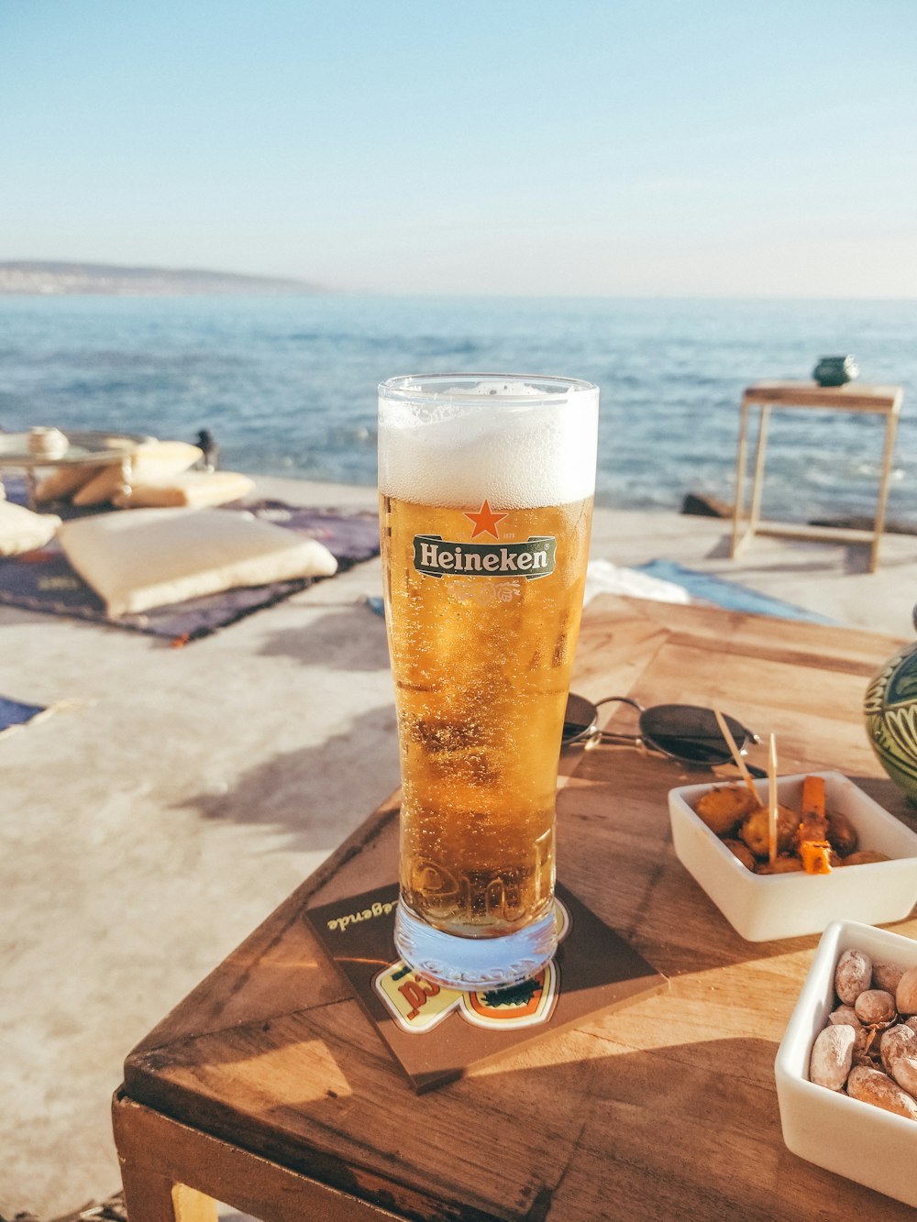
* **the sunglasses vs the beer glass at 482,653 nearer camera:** The beer glass
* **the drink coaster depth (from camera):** 34.9 centimeters
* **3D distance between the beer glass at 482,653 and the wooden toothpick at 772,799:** 11.7 centimeters
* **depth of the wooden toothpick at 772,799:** 38.0 centimeters
